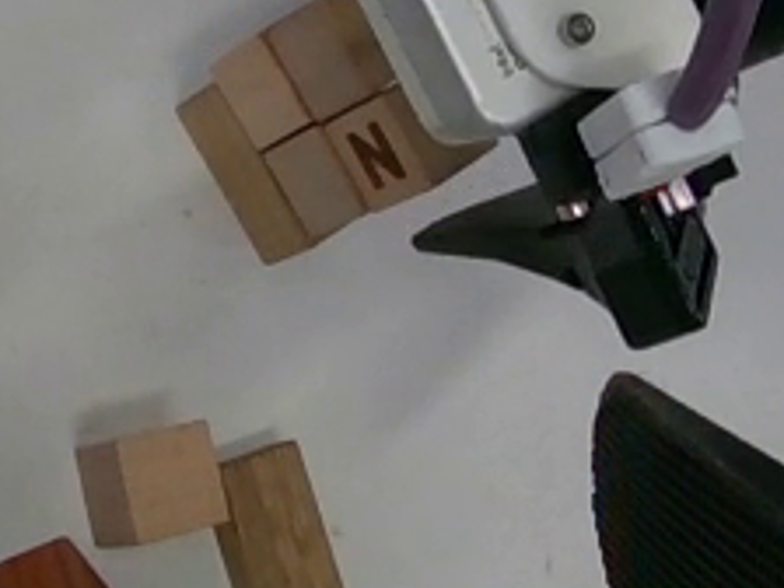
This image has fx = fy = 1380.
Prompt: For an arm entering from the right edge of the camera's view, which of the pale cube at (152, 481) or the oak cuboid is first in line?
Response: the oak cuboid

Prompt: If I stand where the camera is, which way do I move my hand to go from the oak cuboid to the pale cube at (152, 481), left or right?
Response: left

